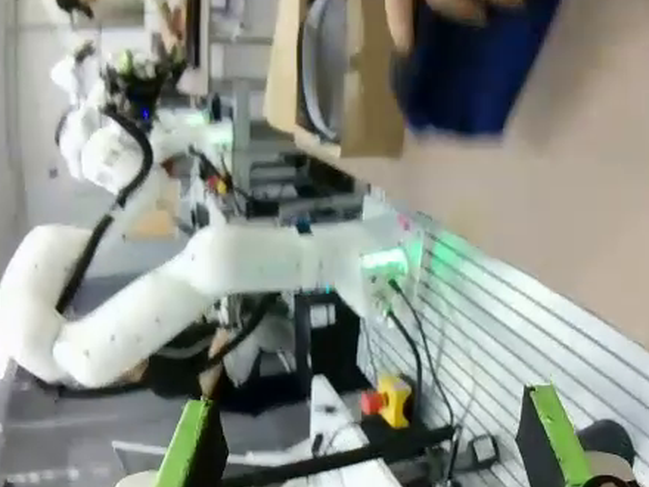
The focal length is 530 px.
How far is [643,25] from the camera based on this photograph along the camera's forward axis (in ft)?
1.05

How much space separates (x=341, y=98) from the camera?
27.36 inches

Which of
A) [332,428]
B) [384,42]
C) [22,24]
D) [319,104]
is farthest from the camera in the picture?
[22,24]

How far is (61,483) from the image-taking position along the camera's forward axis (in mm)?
2972

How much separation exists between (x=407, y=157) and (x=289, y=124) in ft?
0.75

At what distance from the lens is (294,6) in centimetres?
77.3

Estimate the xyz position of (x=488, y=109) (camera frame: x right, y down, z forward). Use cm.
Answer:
(13.2, -10.8, 41.1)

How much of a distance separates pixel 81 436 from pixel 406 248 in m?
3.43

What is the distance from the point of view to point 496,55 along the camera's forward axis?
1.251 feet

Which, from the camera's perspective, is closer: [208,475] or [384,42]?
[208,475]

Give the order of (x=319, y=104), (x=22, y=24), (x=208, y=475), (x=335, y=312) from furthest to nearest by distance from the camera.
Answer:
(x=22, y=24)
(x=335, y=312)
(x=319, y=104)
(x=208, y=475)

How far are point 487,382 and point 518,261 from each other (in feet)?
1.15

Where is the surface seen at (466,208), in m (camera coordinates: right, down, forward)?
(0.152, -0.038, 0.560)

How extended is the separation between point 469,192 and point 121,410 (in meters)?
3.92

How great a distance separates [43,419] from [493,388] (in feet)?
12.65

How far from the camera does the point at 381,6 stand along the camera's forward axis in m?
0.60

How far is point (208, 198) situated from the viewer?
287.9 centimetres

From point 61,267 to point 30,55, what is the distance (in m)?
5.20

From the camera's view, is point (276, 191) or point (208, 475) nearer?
point (208, 475)

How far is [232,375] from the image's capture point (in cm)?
295.8

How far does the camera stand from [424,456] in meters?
0.90

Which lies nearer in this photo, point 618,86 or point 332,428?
point 618,86

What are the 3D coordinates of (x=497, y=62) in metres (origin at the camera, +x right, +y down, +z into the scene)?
(0.133, -0.141, 0.385)
